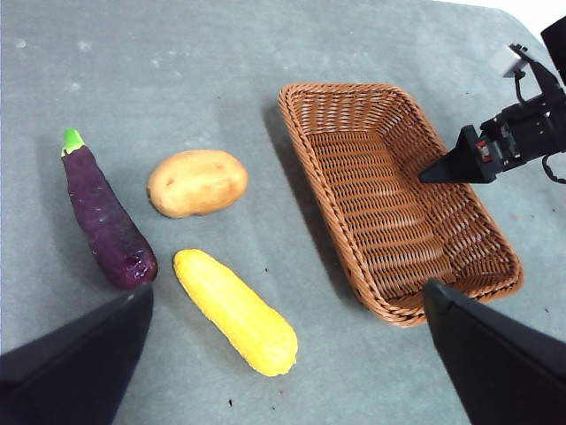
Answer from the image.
[INFO] the potato end-to-end length: 3.6 inches.
[INFO] the yellow vegetable at column 254, row 328 longest dimension: 5.2 inches.
[INFO] the basket depth from viewpoint: 21.2 inches.
[INFO] true width of the potato: 2.4 inches.
[INFO] the yellow vegetable at column 254, row 328 physical width: 1.6 inches.
[INFO] nearer item, the potato vs the yellow vegetable at column 254, row 328: The yellow vegetable.
